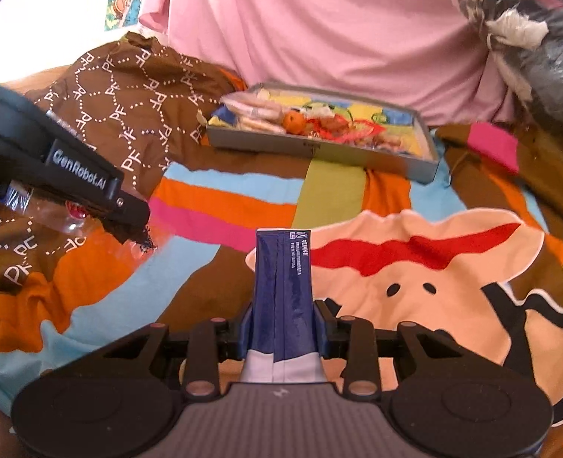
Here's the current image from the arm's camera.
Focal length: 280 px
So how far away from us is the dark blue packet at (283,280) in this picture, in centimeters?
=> around 12.9 cm
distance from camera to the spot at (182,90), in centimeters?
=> around 44.2 cm
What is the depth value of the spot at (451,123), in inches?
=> around 18.8 in
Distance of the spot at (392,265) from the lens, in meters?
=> around 0.249 m
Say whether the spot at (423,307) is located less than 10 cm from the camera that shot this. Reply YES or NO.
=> NO
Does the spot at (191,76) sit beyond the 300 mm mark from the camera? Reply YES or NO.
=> YES
